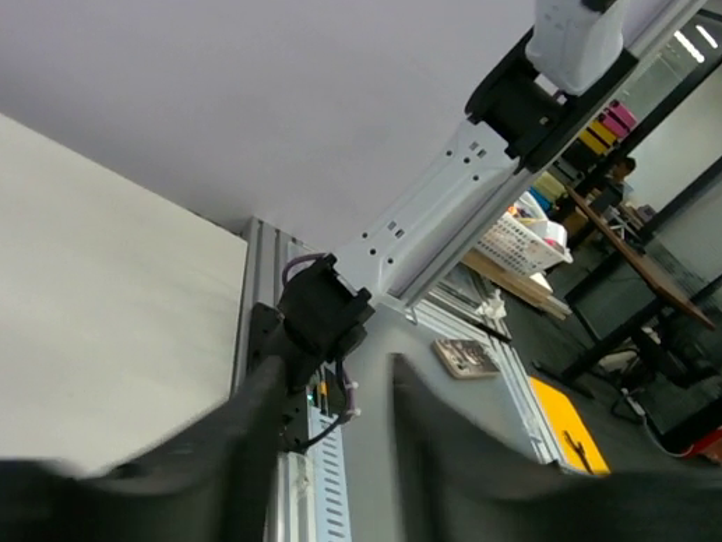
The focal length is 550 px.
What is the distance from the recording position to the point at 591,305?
14.485 ft

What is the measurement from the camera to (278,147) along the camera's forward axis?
2.495 feet

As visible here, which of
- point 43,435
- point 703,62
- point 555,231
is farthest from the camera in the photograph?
point 703,62

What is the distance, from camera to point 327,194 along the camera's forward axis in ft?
2.659

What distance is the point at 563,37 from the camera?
392 millimetres

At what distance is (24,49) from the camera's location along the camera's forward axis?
65.3 cm

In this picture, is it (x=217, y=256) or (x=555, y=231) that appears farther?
(x=555, y=231)

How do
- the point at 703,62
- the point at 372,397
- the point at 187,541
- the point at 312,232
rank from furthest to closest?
the point at 703,62, the point at 312,232, the point at 372,397, the point at 187,541

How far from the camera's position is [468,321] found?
1.057m

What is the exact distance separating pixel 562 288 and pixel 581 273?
19.6 centimetres

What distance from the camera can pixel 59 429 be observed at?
0.397m

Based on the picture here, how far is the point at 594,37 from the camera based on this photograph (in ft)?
1.266

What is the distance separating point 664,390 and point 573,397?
2.970ft

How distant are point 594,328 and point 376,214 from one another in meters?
3.948

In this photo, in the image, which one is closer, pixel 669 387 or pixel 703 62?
pixel 669 387

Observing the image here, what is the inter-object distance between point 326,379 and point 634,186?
15.685 ft

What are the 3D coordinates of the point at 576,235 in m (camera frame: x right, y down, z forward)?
(1.697, -0.277, 4.414)

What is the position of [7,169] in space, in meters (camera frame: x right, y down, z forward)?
(-0.377, -0.108, 0.569)

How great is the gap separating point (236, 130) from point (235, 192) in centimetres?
9.1

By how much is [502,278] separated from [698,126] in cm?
421.3

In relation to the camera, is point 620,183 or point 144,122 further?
point 620,183

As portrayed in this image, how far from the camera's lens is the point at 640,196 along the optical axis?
15.332 feet

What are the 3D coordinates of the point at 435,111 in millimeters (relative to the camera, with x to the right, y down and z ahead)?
(100, -216, 760)
